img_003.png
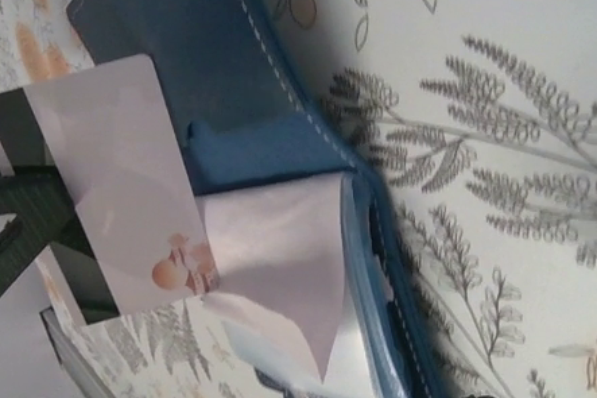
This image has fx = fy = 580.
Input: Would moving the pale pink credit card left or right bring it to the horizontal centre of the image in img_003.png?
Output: Right
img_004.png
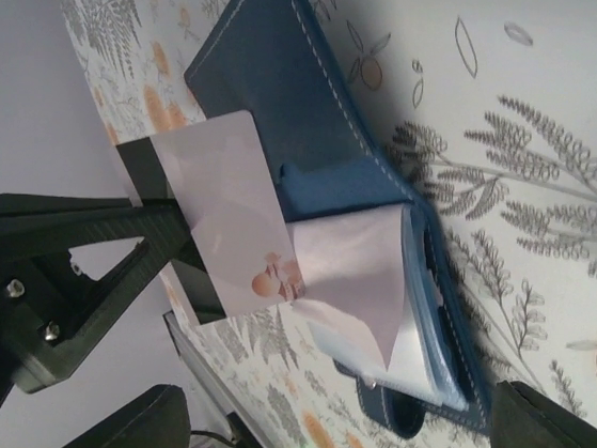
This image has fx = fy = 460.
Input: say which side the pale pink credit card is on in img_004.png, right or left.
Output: Left
